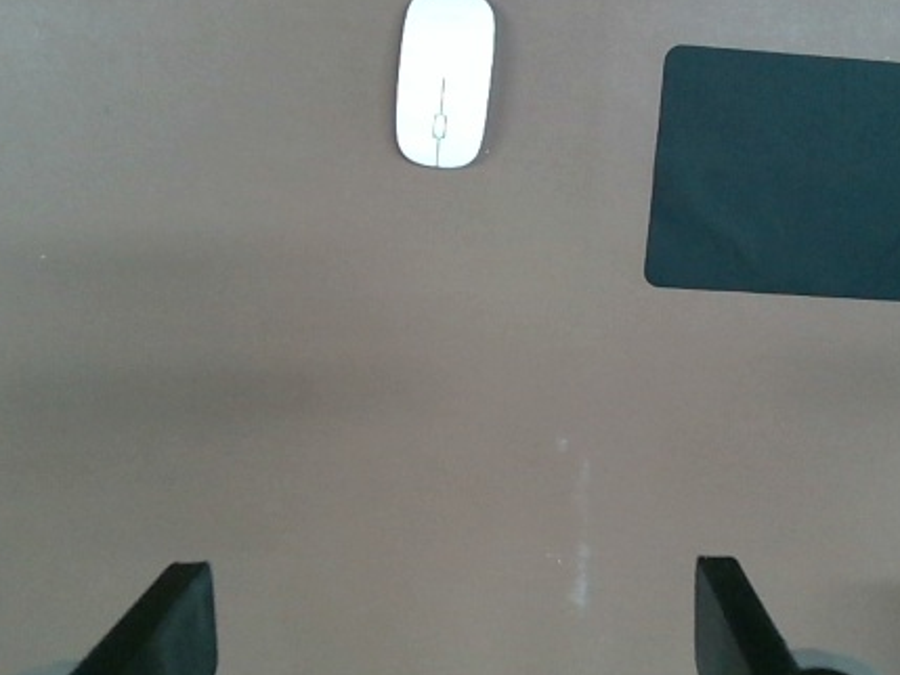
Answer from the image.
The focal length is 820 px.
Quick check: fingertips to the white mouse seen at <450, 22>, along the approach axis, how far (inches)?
Close to 15 inches.
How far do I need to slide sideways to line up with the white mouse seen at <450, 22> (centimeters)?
Should be 3 centimeters left.
